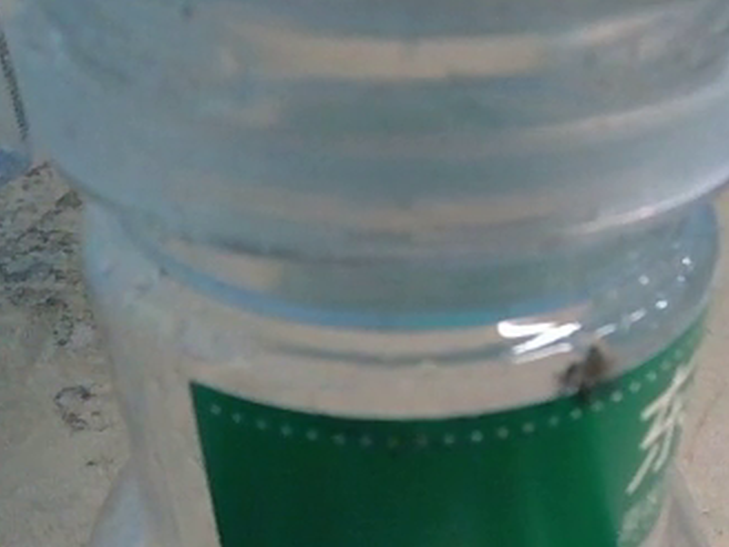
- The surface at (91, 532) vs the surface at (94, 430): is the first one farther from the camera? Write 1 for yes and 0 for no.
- 0
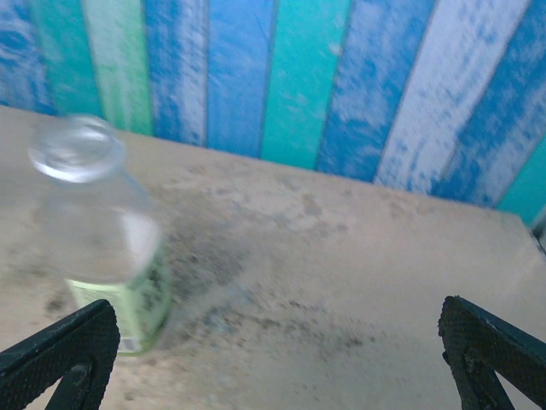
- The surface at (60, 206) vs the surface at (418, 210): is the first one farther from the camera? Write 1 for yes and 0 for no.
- 0
